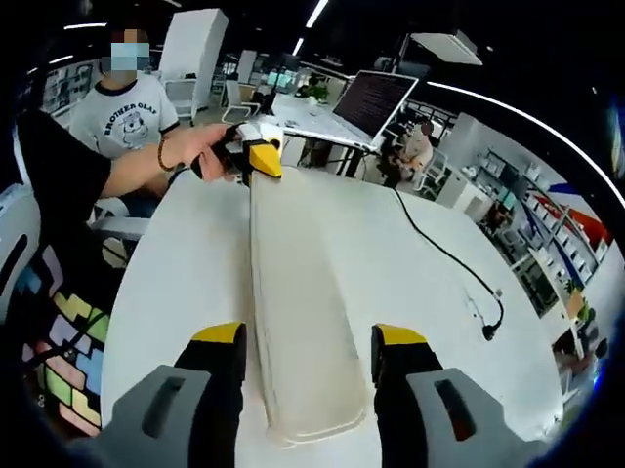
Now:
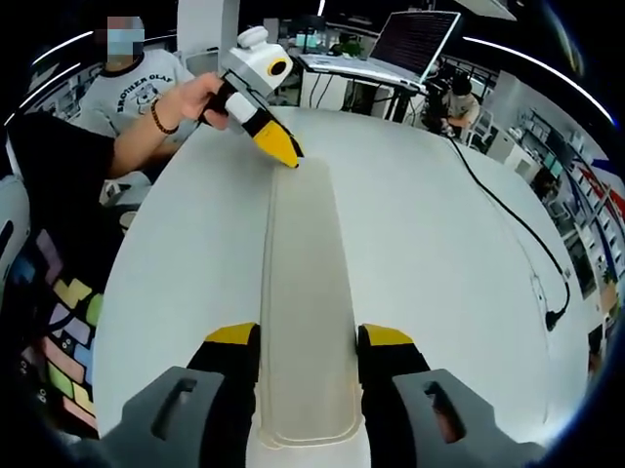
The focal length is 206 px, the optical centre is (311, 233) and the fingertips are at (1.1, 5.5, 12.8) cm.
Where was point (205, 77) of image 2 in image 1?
[210, 130]
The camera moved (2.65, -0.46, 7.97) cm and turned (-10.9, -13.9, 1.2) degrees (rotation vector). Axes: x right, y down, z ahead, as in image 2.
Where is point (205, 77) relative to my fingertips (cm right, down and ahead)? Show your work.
Same point in image 1: (210, 130)
Lens distortion: too large to triangulate
Depth ≈ 15.6 cm
Right of the camera ≈ -11.7 cm
Down from the camera ≈ -17.3 cm
Offset = (right, down, depth) - fingertips = (-11.7, -17.3, 15.6) - (1.1, 5.5, 12.8) = (-12.8, -22.8, 2.8) cm
Would closing now pinch that exact spot? no
